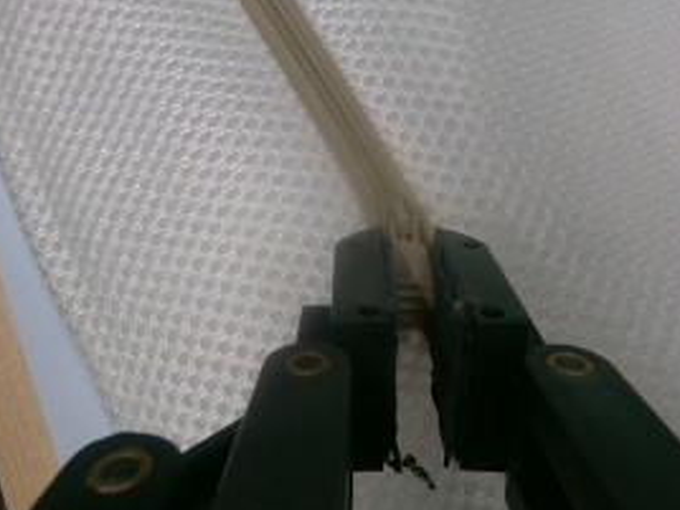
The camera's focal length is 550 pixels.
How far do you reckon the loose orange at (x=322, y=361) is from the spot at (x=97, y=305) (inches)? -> not in this picture
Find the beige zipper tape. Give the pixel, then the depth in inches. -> (x=407, y=260), 4.1 inches
